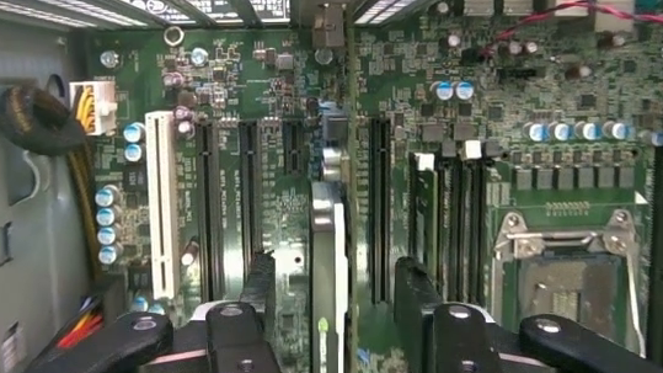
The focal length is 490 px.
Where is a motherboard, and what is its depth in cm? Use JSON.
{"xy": [487, 147], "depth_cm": 21.7}
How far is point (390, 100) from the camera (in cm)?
23.2
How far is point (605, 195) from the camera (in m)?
0.24
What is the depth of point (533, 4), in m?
0.22
